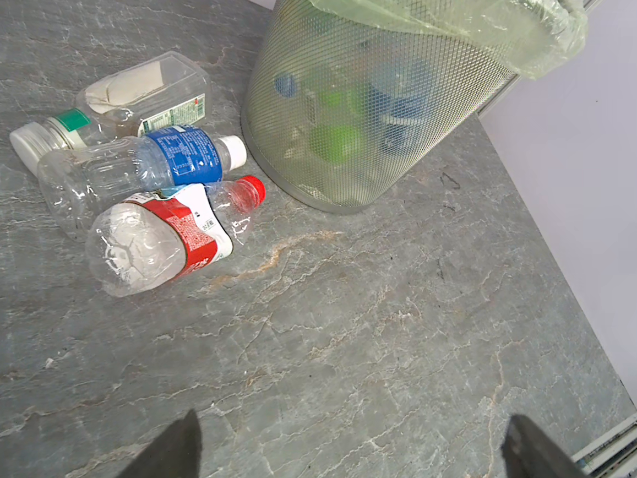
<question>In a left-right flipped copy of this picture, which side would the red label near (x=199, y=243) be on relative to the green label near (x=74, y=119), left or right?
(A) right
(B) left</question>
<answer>(B)</answer>
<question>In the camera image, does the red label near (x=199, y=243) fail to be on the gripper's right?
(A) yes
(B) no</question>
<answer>(A)</answer>
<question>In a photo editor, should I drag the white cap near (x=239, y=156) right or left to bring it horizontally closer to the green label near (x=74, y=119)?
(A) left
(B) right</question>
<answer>(A)</answer>
